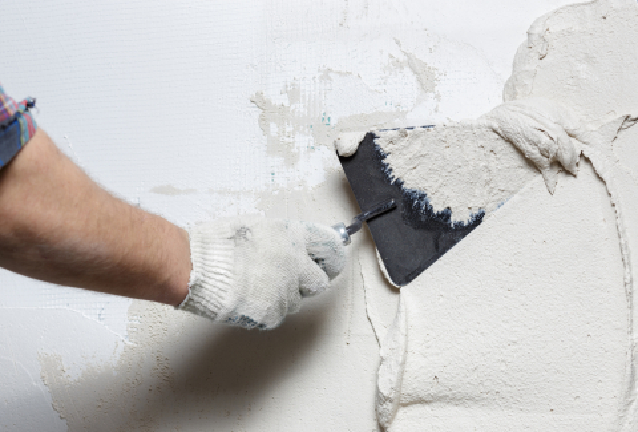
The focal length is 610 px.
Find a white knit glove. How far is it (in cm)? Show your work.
Pixel: (259, 269)
Opposite edges: (189, 283), (344, 250)
Apparent span = √((344 − 189)² + (283 − 250)²) = 158 px
Physical span ≈ 14.2 cm
Depth = focal length × physical span ÷ apparent span = 610 × 14.2 ÷ 158 = 54.8 cm
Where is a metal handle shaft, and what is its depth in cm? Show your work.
Pixel: (360, 219)
Opposite edges: (339, 234), (394, 200)
Apparent span = √((394 − 339)² + (234 − 200)²) = 65 px
Physical span ≈ 6.2 cm
Depth = focal length × physical span ÷ apparent span = 610 × 6.2 ÷ 65 = 58.2 cm
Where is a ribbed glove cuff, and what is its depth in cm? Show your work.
Pixel: (210, 270)
Opposite edges: (206, 317), (215, 225)
Apparent span = √((215 − 206)² + (317 − 225)²) = 92 px
Physical span ≈ 7.9 cm
Depth = focal length × physical span ÷ apparent span = 610 × 7.9 ÷ 92 = 52.4 cm
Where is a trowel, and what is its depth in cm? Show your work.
Pixel: (404, 218)
Opposite edges: (352, 154), (433, 262)
Apparent span = √((433 − 352)² + (262 − 154)²) = 135 px
Physical span ≈ 13.2 cm
Depth = focal length × physical span ÷ apparent span = 610 × 13.2 ÷ 135 = 59.6 cm
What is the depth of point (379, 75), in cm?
65.8
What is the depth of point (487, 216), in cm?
58.5
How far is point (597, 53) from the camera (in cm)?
56.8
